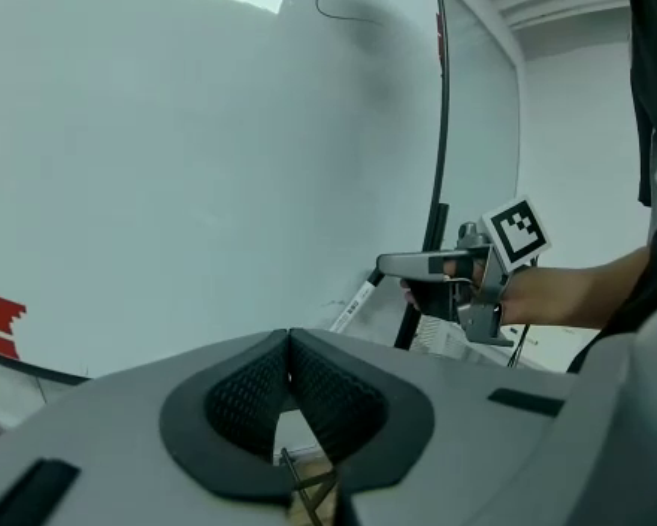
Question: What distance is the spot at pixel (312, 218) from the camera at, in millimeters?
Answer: Around 269 mm

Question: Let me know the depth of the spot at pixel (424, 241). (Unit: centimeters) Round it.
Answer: Around 40 cm

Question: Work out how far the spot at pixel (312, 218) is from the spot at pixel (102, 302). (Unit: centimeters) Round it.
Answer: Around 26 cm

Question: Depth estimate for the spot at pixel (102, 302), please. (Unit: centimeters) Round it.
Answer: Around 17 cm

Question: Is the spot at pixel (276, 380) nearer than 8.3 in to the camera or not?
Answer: Yes

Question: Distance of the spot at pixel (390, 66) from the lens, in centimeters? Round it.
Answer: Around 26 cm

